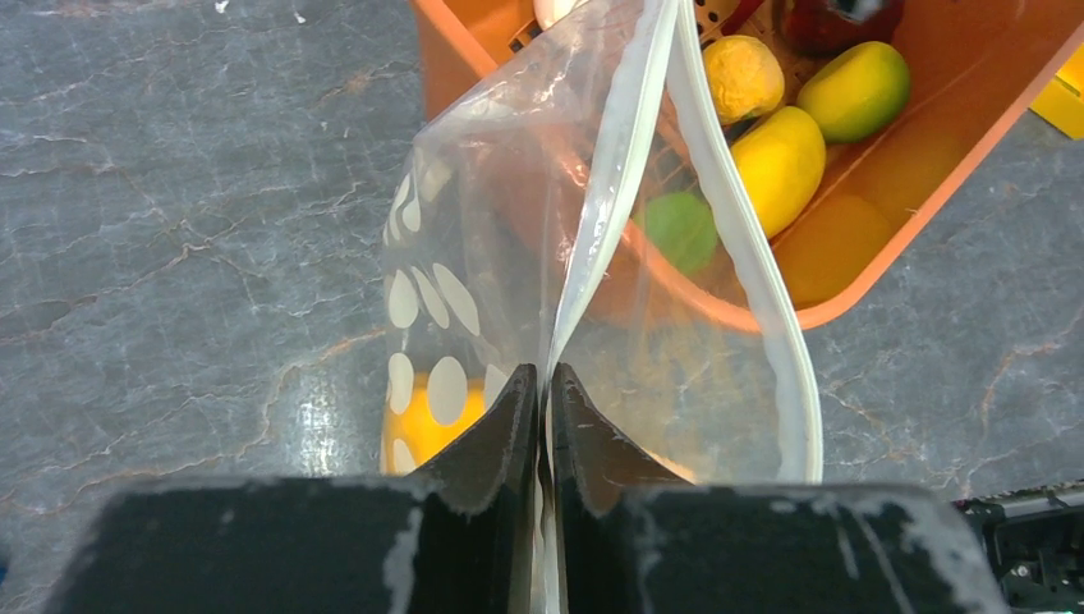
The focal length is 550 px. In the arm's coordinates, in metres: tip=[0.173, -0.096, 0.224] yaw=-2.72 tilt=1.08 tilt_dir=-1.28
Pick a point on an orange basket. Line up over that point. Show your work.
Orange basket: at (983, 47)
Where the gripper would land: (464, 396)
Error right in the image: about 0.324 m
Error up in the image: about 0.225 m
Image right, in the arm's axes = (cos(yaw), sin(yaw)) = (cos(-2.72), sin(-2.72)) = (-0.912, -0.409)
Image up, in the arm's axes = (-sin(yaw), cos(yaw)) = (0.409, -0.912)
Move = error right * image right + error up * image up = 0.324 * (-0.912, -0.409) + 0.225 * (0.409, -0.912) = (-0.203, -0.338) m
New position = tip + move = (0.173, -0.096) + (-0.203, -0.338) = (-0.030, -0.434) m
Distance to move = sqrt((-0.203)^2 + (-0.338)^2) = 0.394 m
Already lined up (within 0.02 m)? 0.394 >= 0.02, so no
